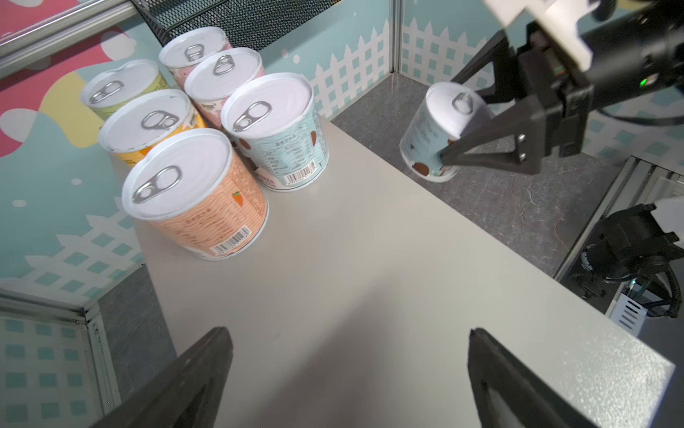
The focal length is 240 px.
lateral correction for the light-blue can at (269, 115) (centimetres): left 5.7
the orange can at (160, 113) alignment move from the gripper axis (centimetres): left 15.8; up 6.2
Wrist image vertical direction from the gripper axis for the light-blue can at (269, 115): up
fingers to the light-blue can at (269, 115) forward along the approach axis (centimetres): 13.3
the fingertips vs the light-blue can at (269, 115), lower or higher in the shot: lower
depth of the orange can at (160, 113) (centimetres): 20.6
